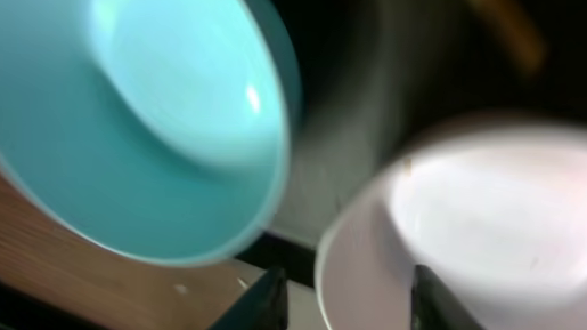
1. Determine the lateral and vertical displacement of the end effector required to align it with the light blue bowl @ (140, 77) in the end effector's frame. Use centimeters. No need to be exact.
left: 9 centimeters; up: 4 centimeters
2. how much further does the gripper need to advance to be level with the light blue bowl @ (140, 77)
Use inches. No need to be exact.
3 inches
